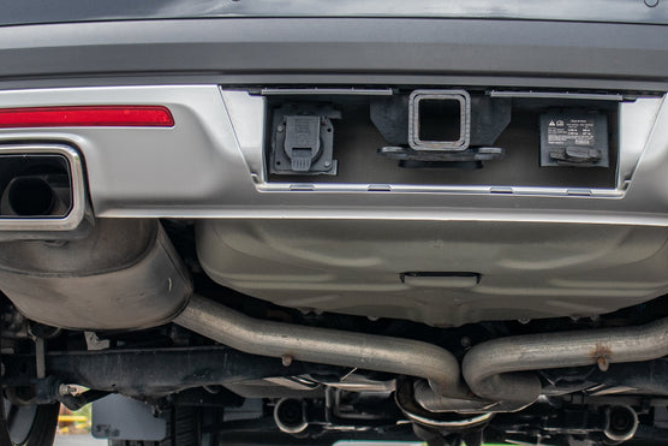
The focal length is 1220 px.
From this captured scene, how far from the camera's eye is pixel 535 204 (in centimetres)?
204

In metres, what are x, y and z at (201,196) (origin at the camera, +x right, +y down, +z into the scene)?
(-0.22, -0.04, 2.10)

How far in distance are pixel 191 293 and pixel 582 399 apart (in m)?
1.19

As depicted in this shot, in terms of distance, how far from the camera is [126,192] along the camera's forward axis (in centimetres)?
212

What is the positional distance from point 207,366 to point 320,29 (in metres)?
1.11

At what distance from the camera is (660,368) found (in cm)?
277

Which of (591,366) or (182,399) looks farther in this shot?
(182,399)

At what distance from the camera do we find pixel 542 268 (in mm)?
2282

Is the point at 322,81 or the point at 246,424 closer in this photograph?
the point at 322,81

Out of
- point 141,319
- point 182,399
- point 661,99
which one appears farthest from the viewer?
point 182,399

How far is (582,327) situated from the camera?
2.75 meters

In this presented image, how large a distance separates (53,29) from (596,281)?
1.10 metres

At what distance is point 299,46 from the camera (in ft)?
6.72

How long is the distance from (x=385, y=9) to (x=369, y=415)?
177 centimetres

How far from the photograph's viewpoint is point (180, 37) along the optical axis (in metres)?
2.09

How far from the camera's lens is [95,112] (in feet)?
6.93

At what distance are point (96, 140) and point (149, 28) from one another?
210 mm

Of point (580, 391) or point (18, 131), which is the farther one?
point (580, 391)

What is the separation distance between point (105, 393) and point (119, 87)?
1.42 metres

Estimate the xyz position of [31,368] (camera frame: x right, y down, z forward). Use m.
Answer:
(-0.73, 0.35, 3.00)

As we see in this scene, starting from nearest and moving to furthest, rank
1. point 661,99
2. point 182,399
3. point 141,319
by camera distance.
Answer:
point 661,99 → point 141,319 → point 182,399

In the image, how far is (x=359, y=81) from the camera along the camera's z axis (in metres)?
2.05

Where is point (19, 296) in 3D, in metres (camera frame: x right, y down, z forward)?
(-0.63, 0.15, 2.52)
